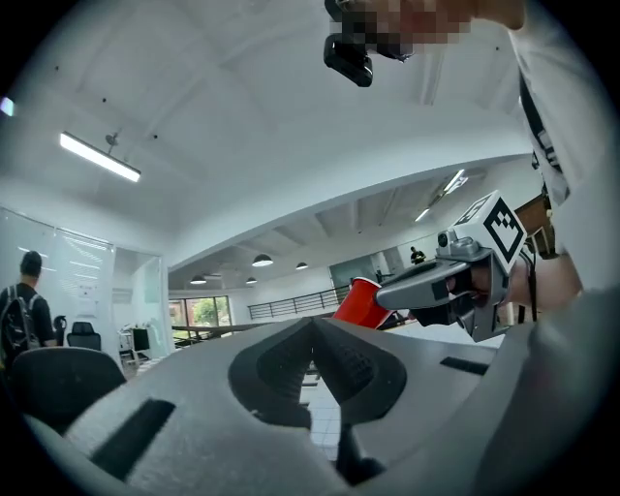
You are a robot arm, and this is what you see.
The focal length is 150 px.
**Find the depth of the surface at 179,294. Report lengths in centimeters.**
Approx. 399.7cm

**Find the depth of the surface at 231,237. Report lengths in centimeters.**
Approx. 184.5cm

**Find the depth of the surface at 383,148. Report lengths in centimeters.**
Approx. 152.4cm

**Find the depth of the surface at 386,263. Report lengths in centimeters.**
Approx. 661.1cm

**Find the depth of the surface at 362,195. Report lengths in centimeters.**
Approx. 162.2cm

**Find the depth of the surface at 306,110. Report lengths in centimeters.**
Approx. 172.7cm

